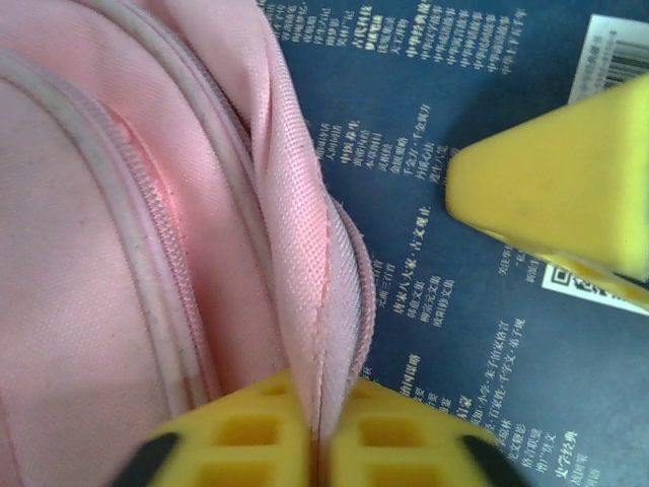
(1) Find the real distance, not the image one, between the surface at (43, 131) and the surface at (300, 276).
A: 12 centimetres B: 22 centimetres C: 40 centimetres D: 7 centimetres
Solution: D: 7 centimetres
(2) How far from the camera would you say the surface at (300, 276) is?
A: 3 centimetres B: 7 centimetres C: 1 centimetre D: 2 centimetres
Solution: B: 7 centimetres
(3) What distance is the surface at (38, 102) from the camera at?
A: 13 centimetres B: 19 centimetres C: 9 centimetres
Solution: C: 9 centimetres
